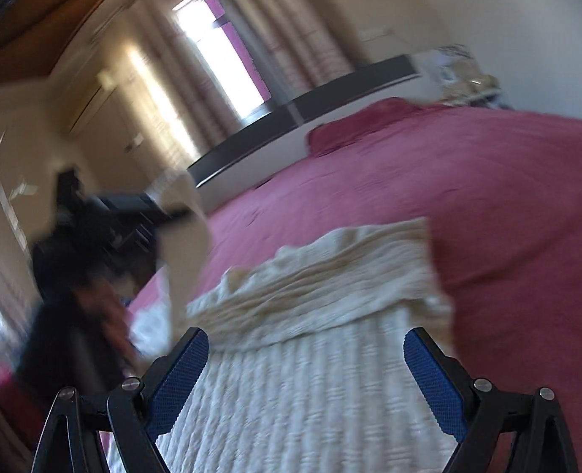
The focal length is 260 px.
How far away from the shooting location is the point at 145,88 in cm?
152.9

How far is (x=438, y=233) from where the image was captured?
10.29 inches

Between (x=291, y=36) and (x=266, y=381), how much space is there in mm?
1847

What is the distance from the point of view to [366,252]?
0.29 meters

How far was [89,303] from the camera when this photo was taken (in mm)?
129

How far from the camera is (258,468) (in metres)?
0.13

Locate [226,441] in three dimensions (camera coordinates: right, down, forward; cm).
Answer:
(-6.0, 17.7, 16.7)

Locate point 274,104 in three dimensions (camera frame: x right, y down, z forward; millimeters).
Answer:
(-120, -889, 1565)

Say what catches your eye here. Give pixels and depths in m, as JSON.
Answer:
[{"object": "pink bedspread", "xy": [520, 196], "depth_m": 0.221}, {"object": "headboard", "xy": [309, 103], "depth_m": 1.507}, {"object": "sweater", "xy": [309, 420], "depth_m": 0.156}]

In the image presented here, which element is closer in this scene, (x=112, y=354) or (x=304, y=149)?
(x=112, y=354)

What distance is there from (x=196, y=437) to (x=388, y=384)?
18.8 centimetres

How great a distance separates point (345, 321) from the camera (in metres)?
0.23

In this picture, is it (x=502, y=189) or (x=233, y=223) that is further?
(x=233, y=223)

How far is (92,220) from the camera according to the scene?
131 mm

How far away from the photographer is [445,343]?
151mm

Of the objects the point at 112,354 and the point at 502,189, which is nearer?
the point at 112,354

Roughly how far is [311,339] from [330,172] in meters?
0.67

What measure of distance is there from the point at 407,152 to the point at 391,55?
1304mm
